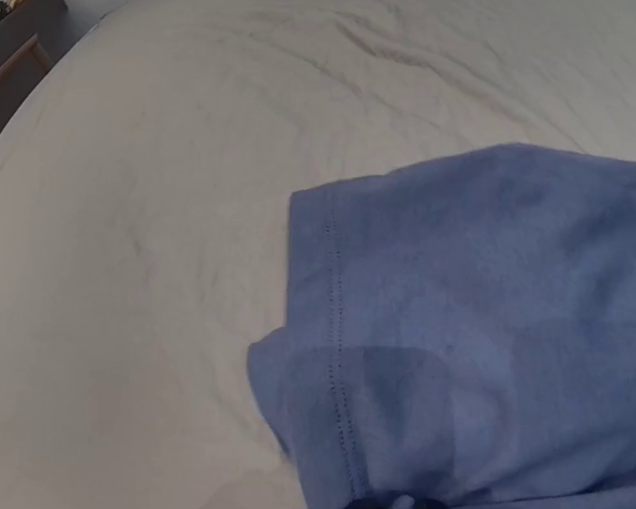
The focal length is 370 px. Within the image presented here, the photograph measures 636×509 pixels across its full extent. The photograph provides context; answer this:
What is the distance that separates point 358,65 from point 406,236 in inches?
5.69

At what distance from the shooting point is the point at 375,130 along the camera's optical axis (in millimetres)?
178

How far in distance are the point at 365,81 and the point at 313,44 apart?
0.079 metres

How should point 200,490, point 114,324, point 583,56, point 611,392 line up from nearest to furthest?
point 611,392, point 200,490, point 114,324, point 583,56

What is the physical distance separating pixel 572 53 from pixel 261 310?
0.850 ft

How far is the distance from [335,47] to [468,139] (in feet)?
0.453

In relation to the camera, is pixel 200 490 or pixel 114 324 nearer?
pixel 200 490

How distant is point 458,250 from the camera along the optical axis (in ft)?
0.408

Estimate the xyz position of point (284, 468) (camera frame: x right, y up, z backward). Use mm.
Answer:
(-14, -69, -106)

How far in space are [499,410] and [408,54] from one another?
21.7cm

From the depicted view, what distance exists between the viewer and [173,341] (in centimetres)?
14.5

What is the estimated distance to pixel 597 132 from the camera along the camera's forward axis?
5.83 inches

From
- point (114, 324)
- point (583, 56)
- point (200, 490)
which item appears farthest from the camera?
point (583, 56)

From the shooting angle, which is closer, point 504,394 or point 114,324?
point 504,394

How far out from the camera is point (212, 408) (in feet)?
0.409

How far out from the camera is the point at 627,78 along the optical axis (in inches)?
6.74

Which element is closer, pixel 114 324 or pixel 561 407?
pixel 561 407

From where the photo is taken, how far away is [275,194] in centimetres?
17.1

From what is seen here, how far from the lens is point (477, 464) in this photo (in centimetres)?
9.3

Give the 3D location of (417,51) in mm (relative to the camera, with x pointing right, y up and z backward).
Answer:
(57, 138, -217)

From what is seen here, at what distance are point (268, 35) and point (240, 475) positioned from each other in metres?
0.322

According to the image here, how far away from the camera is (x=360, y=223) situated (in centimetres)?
14.4

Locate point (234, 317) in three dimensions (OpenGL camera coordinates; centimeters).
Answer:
(-3.4, -2.4, -14.2)
